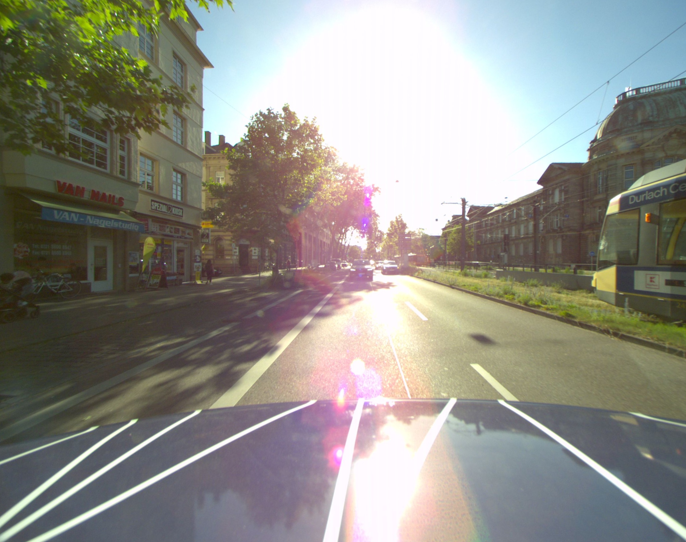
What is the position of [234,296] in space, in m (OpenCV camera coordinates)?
(-5.12, 1.18, 13.49)

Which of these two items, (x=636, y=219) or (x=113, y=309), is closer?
(x=636, y=219)

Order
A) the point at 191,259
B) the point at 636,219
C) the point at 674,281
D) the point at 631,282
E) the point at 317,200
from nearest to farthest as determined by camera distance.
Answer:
the point at 674,281 → the point at 631,282 → the point at 636,219 → the point at 317,200 → the point at 191,259

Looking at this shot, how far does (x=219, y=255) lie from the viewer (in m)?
32.3

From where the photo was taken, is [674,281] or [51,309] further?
[51,309]

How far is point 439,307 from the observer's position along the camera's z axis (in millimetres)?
8822

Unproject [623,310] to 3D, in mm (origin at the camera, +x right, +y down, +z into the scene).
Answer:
(6331, 891, 5705)

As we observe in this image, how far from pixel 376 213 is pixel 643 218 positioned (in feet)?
169

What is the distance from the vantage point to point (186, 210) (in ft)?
57.2

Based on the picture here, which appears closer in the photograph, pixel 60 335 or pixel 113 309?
pixel 60 335

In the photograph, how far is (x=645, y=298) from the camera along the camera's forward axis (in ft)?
17.0

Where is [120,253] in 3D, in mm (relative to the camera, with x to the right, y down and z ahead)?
(-9983, -817, 13092)

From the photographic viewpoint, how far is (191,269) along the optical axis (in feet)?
59.4

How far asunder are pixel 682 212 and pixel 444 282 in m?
10.1

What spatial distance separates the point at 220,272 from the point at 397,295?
2199 centimetres

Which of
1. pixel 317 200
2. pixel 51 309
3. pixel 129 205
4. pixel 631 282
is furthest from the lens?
pixel 317 200

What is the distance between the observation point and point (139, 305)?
34.8 feet

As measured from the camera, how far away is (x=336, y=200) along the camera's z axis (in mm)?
16057

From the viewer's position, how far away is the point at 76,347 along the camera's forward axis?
6.01 metres

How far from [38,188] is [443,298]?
566 inches

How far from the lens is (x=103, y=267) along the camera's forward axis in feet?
43.5

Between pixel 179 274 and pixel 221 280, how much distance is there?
5.29m

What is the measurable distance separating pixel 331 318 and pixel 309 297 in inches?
201
